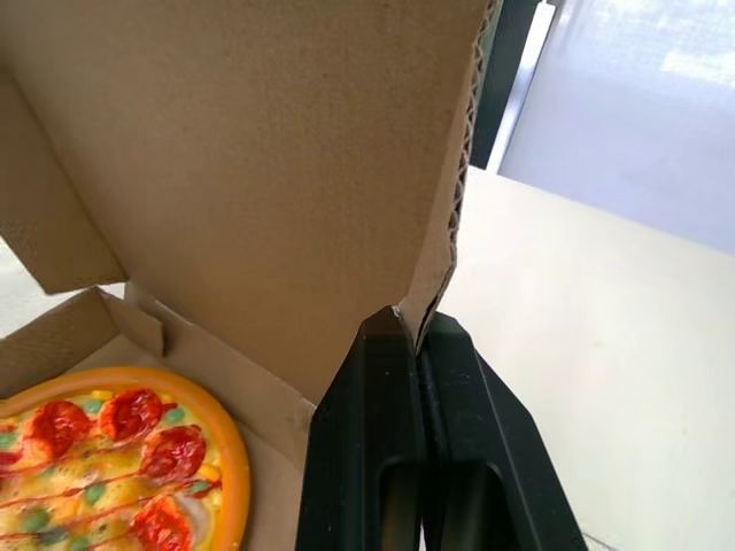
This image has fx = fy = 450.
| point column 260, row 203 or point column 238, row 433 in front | Point column 260, row 203. |
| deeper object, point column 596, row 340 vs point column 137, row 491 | Point column 596, row 340. |
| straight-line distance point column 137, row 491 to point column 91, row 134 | 16.5 cm. |
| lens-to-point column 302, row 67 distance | 10.3 cm. |
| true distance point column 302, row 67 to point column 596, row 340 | 35.4 cm. |
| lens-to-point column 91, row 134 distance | 18.3 cm. |
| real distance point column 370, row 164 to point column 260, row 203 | 5.1 cm. |
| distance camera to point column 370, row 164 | 11.0 cm. |
